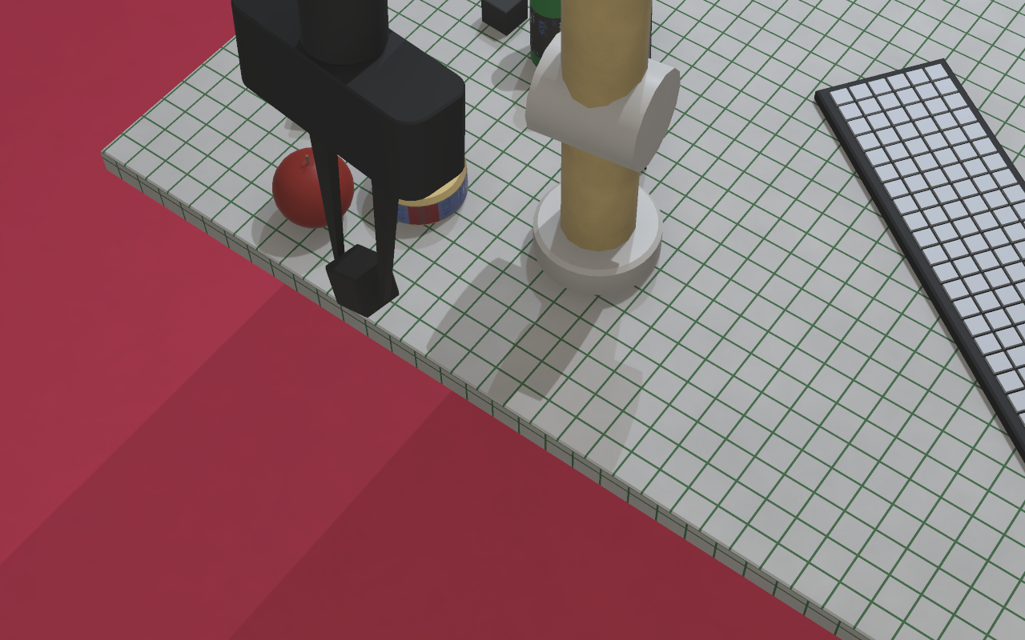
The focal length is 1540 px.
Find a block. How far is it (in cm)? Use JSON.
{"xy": [358, 281], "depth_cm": 86.9}
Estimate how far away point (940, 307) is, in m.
1.28
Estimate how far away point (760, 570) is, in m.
1.16
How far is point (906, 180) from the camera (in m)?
1.35
